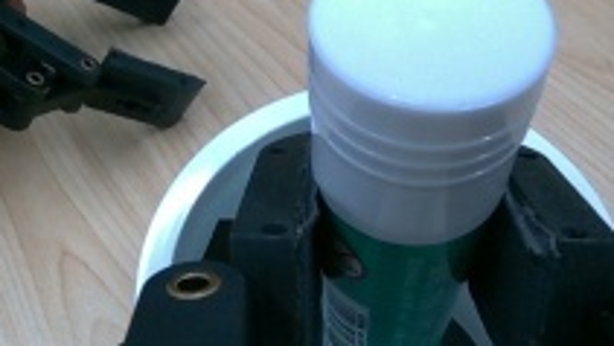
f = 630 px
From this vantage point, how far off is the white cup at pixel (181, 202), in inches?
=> ~4.8 inches
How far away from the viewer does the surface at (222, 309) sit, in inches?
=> ~2.6 inches
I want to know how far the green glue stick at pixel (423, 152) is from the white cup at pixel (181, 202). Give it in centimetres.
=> ~6.9 centimetres
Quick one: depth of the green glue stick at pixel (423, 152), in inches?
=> ~2.5 inches
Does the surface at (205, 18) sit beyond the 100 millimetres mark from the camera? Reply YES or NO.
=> YES
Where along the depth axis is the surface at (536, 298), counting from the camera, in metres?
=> ~0.074 metres
